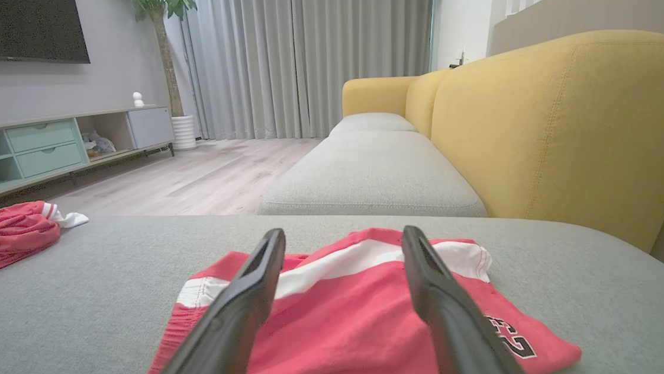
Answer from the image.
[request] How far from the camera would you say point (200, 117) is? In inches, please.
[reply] 157.5
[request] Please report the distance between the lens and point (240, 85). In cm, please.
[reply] 383.6
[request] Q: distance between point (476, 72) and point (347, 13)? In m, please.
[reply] 2.936
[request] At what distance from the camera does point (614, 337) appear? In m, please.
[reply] 0.222
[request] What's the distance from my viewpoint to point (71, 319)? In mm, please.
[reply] 271
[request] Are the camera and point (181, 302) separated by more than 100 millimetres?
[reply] yes
